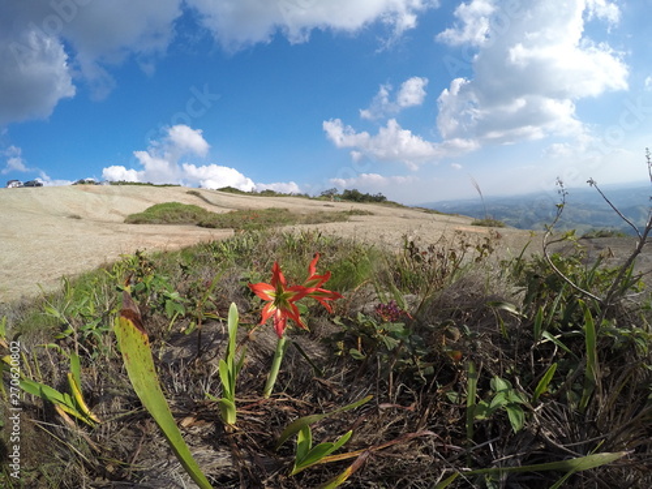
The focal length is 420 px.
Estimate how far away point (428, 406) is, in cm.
78.0
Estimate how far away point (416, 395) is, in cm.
81.2
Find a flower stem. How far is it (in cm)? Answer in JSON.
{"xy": [275, 365], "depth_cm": 75.5}
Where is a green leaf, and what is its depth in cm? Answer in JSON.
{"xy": [558, 464], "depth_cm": 61.4}
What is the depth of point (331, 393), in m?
0.846
